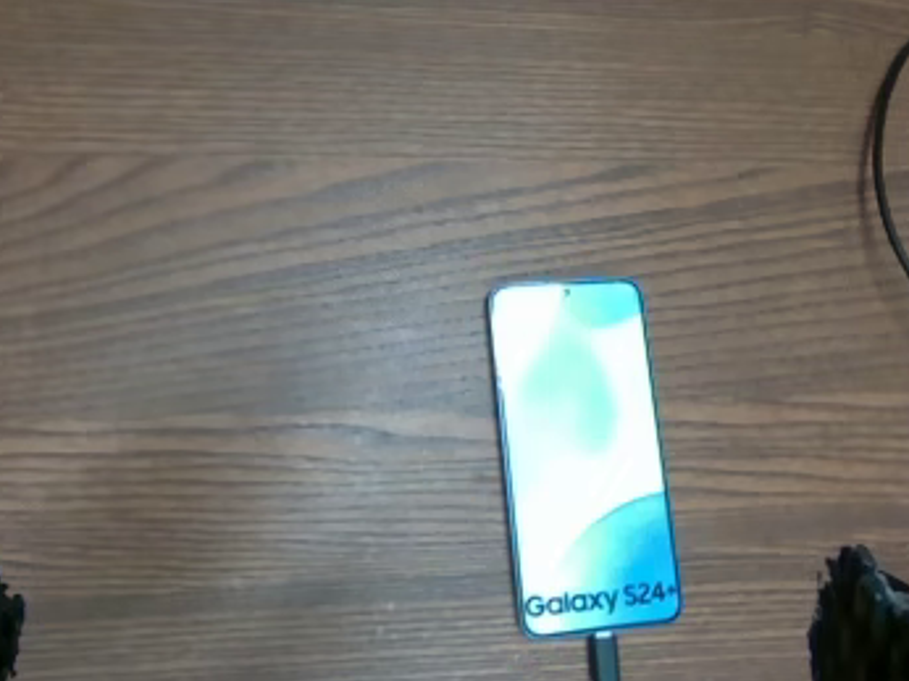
In 3D, how far are the fingertips from the phone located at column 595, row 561? (in centimetres)
30.6 centimeters
